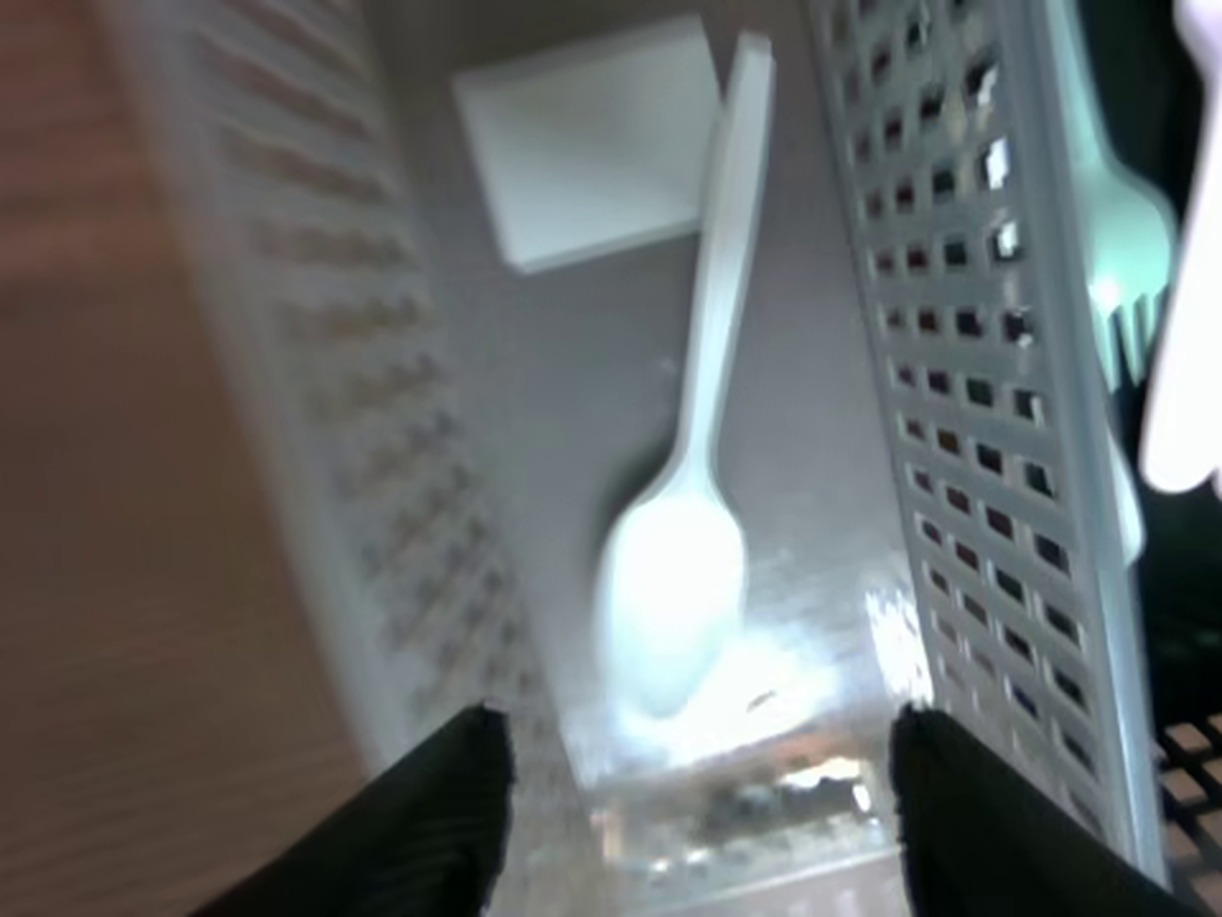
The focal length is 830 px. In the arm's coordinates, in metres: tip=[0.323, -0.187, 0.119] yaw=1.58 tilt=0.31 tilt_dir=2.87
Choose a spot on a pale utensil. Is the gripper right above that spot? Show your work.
Pale utensil: pixel (673, 556)
Going straight down, the gripper lands at: (650, 511)
Error right in the image: about 0.007 m
Error up in the image: about -0.012 m
Image right, in the arm's axes = (cos(yaw), sin(yaw)) = (cos(1.58), sin(1.58)) = (-0.009, 1.000)
Image up, in the arm's axes = (-sin(yaw), cos(yaw)) = (-1.000, -0.009)
Move = error right * image right + error up * image up = 0.007 * (-0.009, 1.000) + (-0.012) * (-1.000, -0.009) = (0.012, 0.007) m
Goal = tip + move = (0.323, -0.187) + (0.012, 0.007) = (0.335, -0.180) m
Length of the move = sqrt(0.012^2 + 0.007^2) = 0.014 m
Lined up (within 0.02 m)? 0.014 < 0.02, so yes
